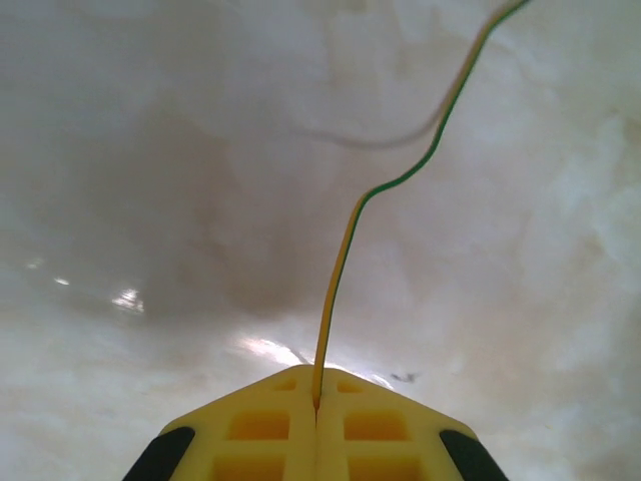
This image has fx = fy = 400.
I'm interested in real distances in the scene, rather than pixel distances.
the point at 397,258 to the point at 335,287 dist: 2.0 centimetres
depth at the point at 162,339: 10.7 centimetres
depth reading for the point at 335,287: 11.2 centimetres
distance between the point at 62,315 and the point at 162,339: 2.5 centimetres
